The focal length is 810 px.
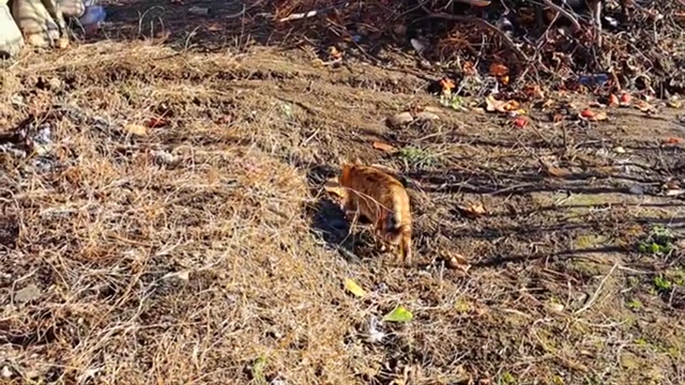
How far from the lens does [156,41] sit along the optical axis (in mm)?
4613

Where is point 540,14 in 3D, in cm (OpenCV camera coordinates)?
(109, -98, 445)

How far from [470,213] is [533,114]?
96cm

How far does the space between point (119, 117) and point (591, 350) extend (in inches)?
88.5

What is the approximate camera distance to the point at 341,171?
3551 mm

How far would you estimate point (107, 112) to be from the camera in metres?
3.69

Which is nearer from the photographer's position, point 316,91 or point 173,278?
point 173,278

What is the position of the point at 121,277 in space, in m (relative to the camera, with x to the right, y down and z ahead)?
(-0.72, 0.28, 2.64)

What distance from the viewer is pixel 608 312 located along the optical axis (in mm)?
2885

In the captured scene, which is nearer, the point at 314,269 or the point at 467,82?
the point at 314,269

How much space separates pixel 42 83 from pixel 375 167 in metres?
1.73

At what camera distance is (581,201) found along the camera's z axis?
11.1 ft

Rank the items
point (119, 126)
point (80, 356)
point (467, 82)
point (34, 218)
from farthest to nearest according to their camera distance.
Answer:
point (467, 82) > point (119, 126) > point (34, 218) > point (80, 356)

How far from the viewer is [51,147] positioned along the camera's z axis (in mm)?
3275

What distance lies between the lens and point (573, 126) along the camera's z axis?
393 centimetres

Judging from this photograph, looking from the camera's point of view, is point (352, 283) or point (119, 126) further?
point (119, 126)

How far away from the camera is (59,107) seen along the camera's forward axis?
3.61 metres

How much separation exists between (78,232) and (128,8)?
287cm

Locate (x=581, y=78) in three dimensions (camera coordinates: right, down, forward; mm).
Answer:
(1292, -613, 4352)

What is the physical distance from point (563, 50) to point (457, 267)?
186 cm

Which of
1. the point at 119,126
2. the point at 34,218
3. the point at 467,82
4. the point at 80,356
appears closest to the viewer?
the point at 80,356

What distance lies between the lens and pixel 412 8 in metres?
4.61

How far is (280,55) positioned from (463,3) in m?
1.07
